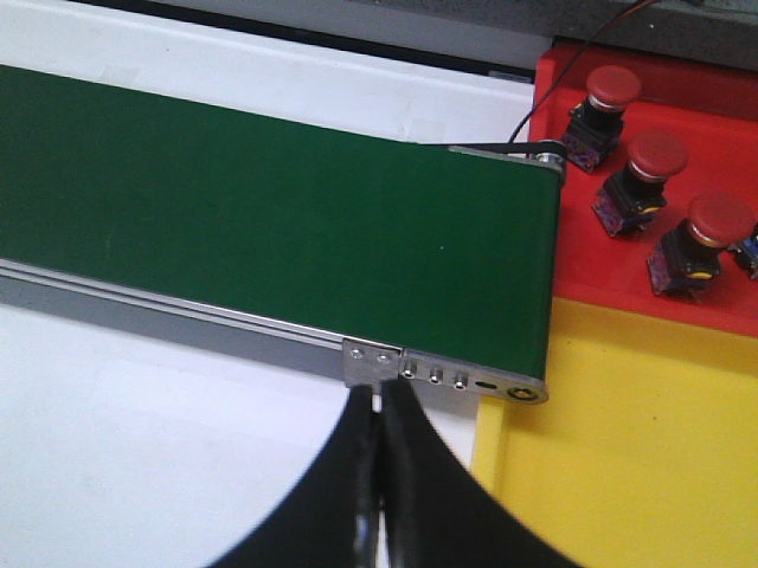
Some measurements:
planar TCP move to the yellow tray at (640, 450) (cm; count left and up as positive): [-15.7, -15.7]
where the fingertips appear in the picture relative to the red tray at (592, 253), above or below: below
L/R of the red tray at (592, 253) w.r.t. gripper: right
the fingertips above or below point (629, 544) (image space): above
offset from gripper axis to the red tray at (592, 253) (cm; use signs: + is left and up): [-15.6, -6.9]
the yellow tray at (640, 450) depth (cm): 35.7
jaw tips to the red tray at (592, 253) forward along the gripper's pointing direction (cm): 31.3
